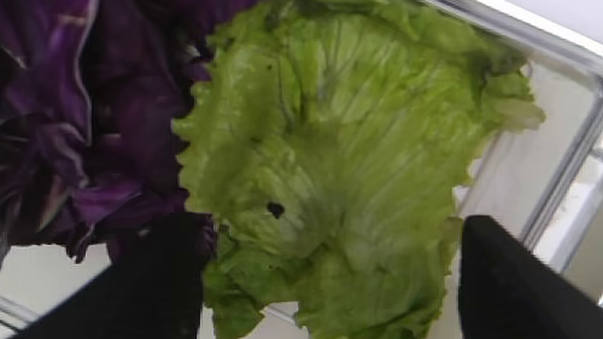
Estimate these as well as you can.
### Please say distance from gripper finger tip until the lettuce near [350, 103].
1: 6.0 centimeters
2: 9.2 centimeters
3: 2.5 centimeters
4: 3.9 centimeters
1: 6.0 centimeters

